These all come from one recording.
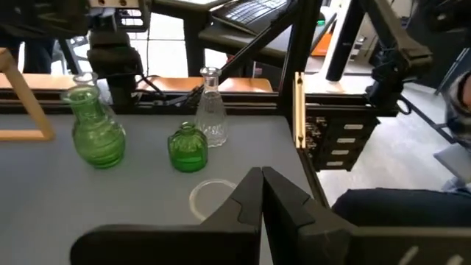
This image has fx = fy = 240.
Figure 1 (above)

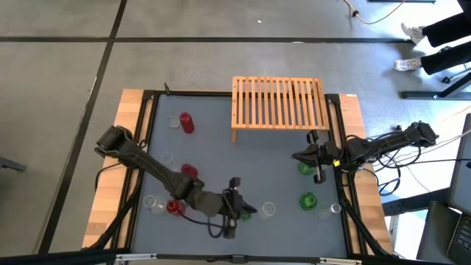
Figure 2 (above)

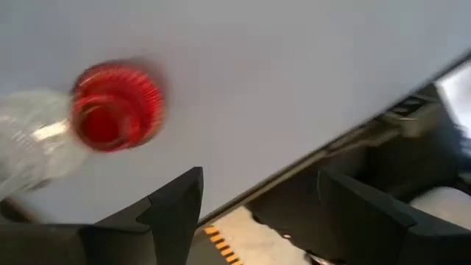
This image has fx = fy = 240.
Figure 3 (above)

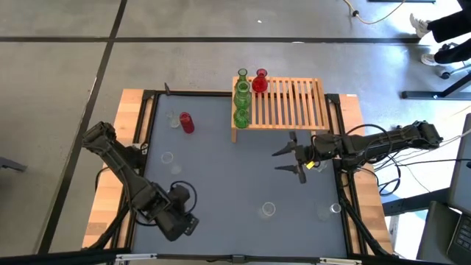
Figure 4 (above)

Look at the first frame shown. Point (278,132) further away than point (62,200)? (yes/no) Yes.
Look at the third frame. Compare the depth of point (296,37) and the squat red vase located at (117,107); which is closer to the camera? The squat red vase located at (117,107).
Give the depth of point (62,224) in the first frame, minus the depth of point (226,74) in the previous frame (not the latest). 8 cm.
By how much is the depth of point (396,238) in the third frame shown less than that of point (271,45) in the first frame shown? 65 cm.
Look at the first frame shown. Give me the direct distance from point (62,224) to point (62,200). Approximately 4 cm.
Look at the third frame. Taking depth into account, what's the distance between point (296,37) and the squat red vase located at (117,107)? Approximately 20 cm.
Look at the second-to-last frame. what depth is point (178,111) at Approximately 25 cm.
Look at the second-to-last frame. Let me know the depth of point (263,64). Approximately 26 cm.
